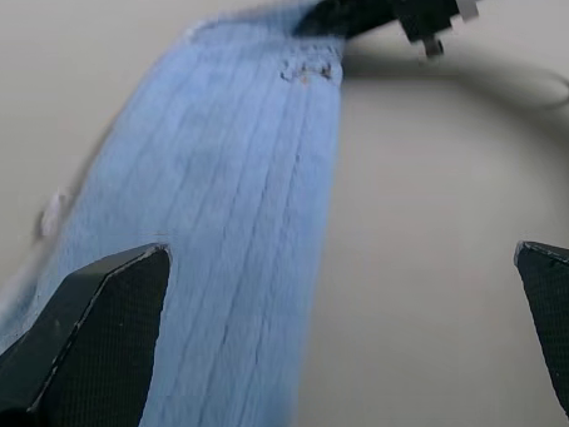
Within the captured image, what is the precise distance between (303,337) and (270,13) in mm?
228

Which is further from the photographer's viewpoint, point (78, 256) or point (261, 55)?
point (261, 55)

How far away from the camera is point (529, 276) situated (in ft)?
0.315

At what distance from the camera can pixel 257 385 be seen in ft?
0.480

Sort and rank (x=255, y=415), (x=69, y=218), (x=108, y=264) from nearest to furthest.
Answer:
(x=108, y=264)
(x=255, y=415)
(x=69, y=218)

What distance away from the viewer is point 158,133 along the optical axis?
0.753ft

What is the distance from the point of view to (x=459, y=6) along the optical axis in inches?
10.54

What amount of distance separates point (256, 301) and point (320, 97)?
0.133 metres

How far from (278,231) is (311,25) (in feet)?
0.553

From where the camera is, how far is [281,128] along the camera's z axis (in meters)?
0.237

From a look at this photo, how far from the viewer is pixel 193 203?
0.197 m

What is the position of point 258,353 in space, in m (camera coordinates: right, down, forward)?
(-0.008, 0.044, 0.153)

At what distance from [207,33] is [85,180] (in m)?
0.146

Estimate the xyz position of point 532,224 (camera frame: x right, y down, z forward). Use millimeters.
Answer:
(114, 5, 224)

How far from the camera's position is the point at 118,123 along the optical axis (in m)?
0.237

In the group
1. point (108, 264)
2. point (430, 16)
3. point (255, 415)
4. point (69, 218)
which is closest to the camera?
point (108, 264)

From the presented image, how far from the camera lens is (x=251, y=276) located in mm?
174

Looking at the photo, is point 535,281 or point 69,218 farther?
point 69,218

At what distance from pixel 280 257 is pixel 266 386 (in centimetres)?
5.0

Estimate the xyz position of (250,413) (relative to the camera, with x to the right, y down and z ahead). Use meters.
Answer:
(-0.010, 0.057, 0.140)

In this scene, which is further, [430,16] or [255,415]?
[430,16]

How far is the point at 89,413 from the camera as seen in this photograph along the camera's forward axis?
6.6 centimetres

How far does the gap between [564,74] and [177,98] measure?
0.265m
